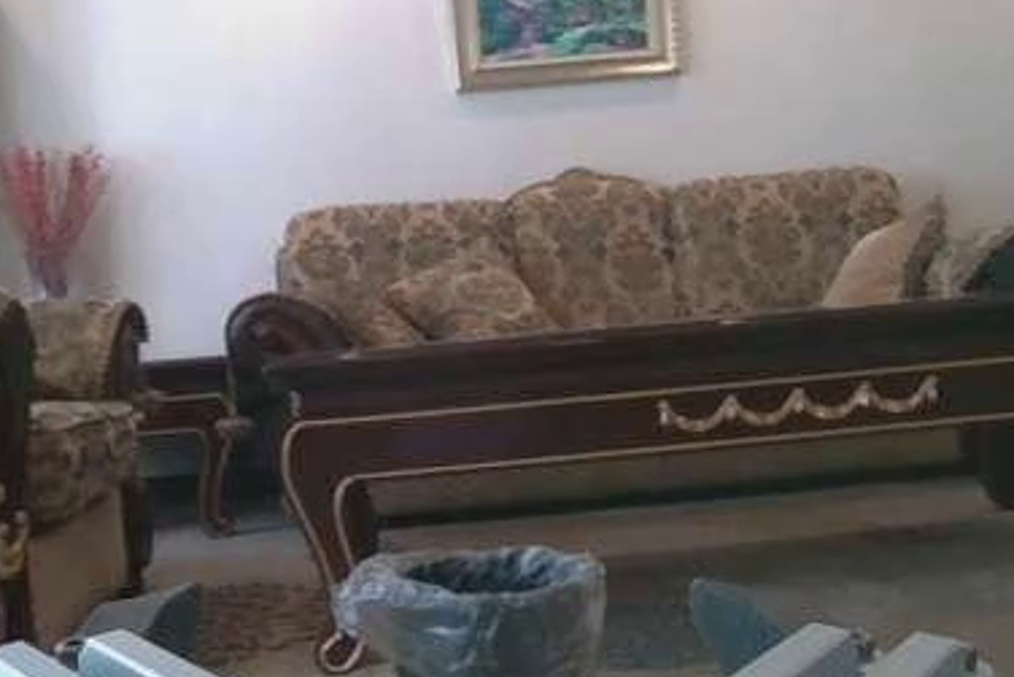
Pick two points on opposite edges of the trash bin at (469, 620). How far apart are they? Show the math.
Actual size ≈ 29.5 cm
Endpoints: (335, 620), (602, 620)
Size in pixels = 602 - 335 = 267 px
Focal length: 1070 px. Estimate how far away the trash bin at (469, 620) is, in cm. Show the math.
Depth = focal length × actual size / size in pixels = 1070 × 29.5 / 267 = 118.2 cm
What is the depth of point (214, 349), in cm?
383.7
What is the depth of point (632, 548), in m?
2.465
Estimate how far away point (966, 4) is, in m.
3.894
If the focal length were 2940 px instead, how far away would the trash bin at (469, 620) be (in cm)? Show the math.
Depth = focal length × actual size / size in pixels = 2940 × 29.5 / 267 = 324.8 cm
